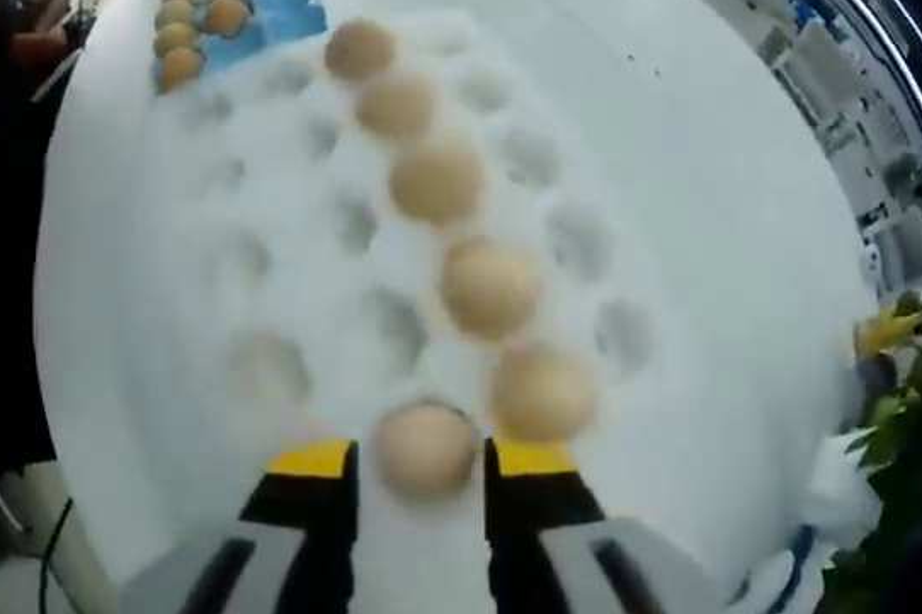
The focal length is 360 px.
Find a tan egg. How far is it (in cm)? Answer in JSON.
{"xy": [543, 397], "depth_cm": 12.7}
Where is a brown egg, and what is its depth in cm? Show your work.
Location: (490, 279)
Edge pixels: (441, 274), (536, 304)
Size in pixels = sqrt((536 - 441)^2 + (304 - 274)^2) = 100 px
Real size ≈ 4.0 cm
Distance = focal length * real size / size in pixels = 360 * 4.0 / 100 = 14.4 cm
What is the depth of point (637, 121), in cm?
23.1
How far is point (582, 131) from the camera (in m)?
0.218
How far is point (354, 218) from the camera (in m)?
0.154
